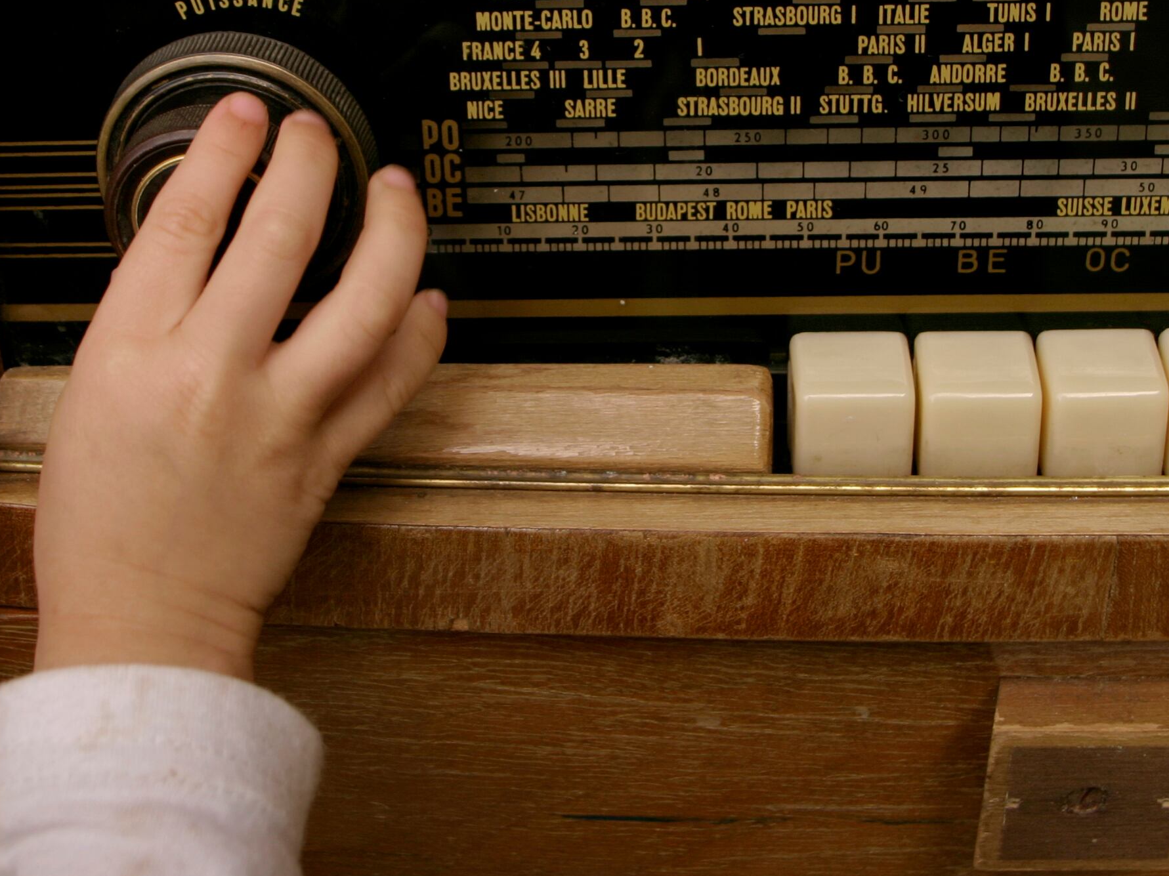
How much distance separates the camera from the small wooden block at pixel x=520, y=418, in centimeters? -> 30.7 centimeters.
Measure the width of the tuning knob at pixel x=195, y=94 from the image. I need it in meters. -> Looks like 0.051 meters.
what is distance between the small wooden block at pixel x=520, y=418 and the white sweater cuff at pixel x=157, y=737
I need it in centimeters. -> Best guess: 9.2 centimeters.
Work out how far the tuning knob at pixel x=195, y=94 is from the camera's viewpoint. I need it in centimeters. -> I'd estimate 29.1 centimeters.
